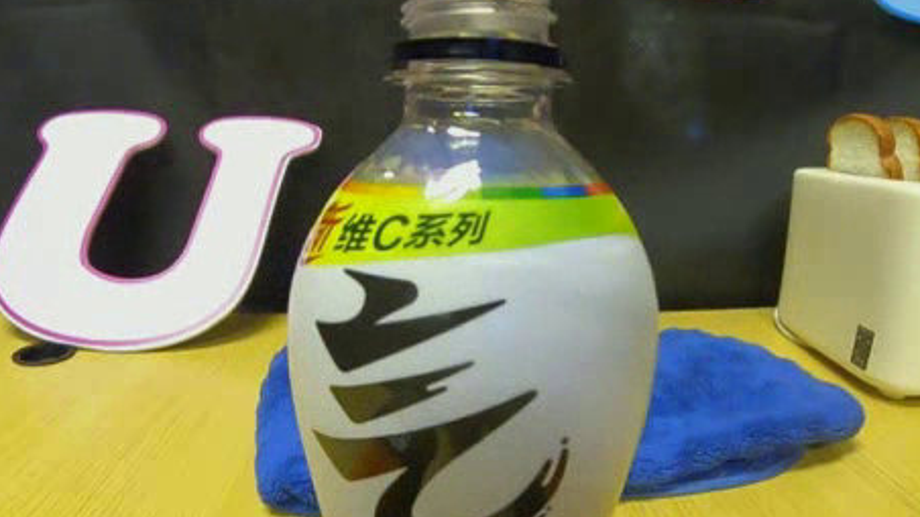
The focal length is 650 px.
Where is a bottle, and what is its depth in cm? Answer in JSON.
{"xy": [473, 302], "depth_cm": 8.7}
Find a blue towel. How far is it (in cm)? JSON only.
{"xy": [743, 408], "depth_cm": 28.9}
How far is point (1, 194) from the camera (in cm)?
55.8
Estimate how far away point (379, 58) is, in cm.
55.9
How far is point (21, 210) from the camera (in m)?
0.509
